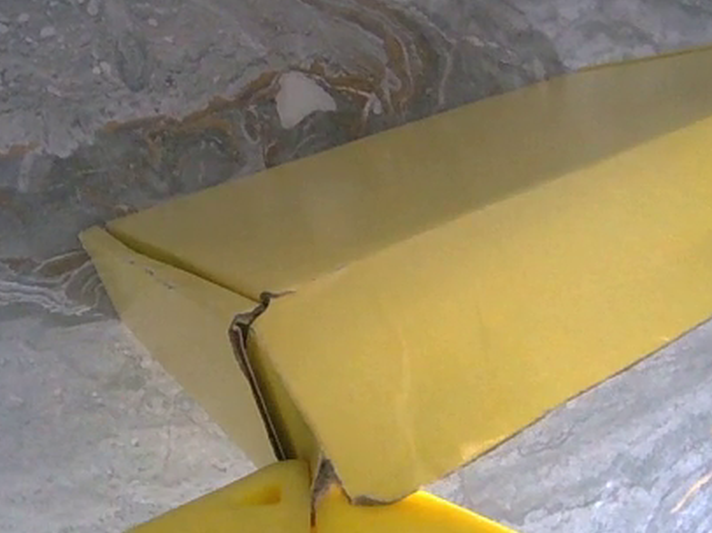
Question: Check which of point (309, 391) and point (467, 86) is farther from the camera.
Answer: point (467, 86)

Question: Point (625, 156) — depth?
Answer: 10.9 centimeters

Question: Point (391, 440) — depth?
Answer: 8.2 centimeters

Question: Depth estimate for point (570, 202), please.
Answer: 10.3 centimeters

